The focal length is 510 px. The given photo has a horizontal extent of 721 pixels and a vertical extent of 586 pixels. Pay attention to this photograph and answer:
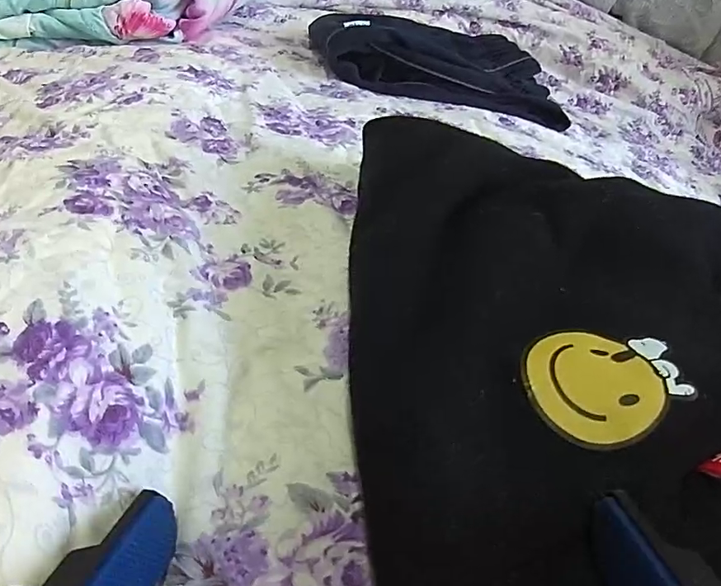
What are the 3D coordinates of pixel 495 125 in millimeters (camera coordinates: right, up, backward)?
(113, 147, -410)

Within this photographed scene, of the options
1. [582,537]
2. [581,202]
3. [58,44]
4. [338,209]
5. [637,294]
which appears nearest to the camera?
[582,537]

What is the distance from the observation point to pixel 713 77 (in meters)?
0.721

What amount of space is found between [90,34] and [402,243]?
1.332 ft

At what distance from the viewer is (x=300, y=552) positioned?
0.101m

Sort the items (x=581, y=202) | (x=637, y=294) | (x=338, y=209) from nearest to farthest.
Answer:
1. (x=637, y=294)
2. (x=581, y=202)
3. (x=338, y=209)

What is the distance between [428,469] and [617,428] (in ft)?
0.169

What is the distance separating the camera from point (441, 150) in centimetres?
20.0

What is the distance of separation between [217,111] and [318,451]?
234mm

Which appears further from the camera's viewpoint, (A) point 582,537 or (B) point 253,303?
(B) point 253,303

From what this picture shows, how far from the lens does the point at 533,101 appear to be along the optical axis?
18.11 inches

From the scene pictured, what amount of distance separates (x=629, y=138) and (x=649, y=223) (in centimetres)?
49.4

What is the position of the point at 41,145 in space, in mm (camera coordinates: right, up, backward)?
(-153, 76, -203)

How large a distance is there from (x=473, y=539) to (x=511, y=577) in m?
0.012

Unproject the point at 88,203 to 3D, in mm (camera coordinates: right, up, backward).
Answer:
(-100, 36, -167)

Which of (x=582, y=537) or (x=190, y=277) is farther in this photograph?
(x=190, y=277)

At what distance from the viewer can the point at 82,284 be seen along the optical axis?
0.440ft

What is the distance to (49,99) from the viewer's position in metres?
0.264

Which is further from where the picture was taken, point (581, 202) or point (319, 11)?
point (319, 11)

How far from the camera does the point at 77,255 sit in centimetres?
14.3

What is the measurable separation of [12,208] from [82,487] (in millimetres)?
123

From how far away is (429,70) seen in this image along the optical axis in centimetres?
43.3

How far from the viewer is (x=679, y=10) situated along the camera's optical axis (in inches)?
27.99
